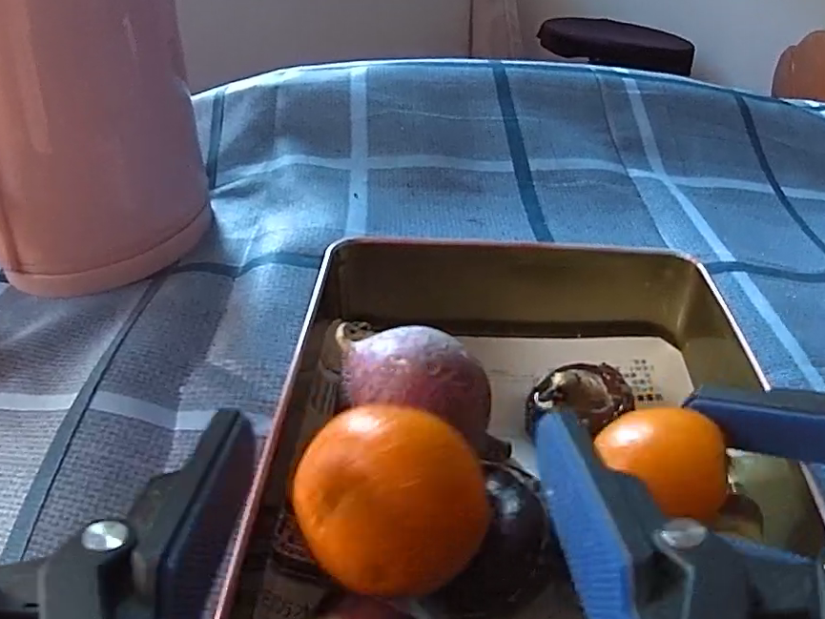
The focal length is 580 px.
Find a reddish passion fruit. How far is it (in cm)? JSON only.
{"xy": [418, 378], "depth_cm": 15.8}
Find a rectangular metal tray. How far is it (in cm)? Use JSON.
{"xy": [505, 268], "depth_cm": 22.9}
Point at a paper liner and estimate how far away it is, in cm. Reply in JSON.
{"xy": [661, 366], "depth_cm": 22.3}
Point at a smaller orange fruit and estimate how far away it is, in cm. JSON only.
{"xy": [663, 464], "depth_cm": 12.6}
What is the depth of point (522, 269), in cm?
22.9
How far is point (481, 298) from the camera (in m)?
0.238
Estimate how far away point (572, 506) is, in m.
0.093
